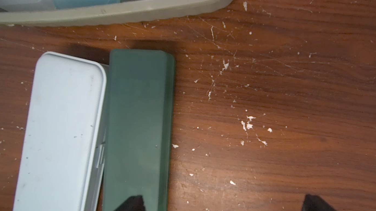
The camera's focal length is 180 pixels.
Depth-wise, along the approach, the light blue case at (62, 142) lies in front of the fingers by 4.2 inches.
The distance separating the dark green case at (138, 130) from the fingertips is 5.5 inches.
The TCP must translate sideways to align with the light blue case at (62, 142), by 7.0 inches left.
